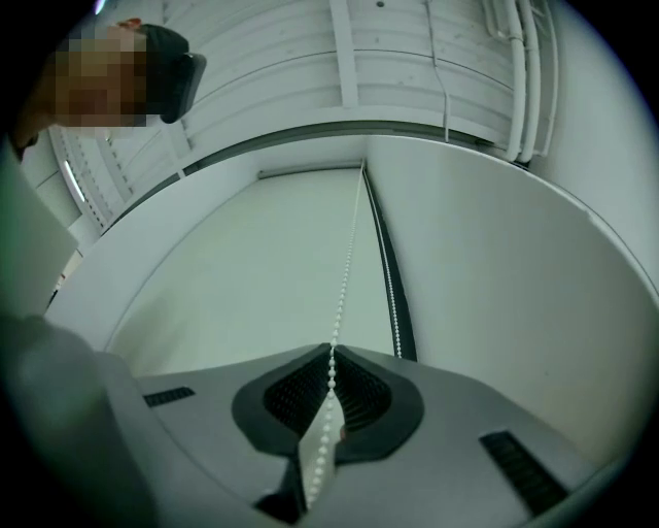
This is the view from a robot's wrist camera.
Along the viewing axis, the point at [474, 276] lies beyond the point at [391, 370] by 35 mm.
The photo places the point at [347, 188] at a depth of 662 mm.
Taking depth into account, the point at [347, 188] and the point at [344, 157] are 404 mm apart.
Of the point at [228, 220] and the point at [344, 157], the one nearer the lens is the point at [228, 220].
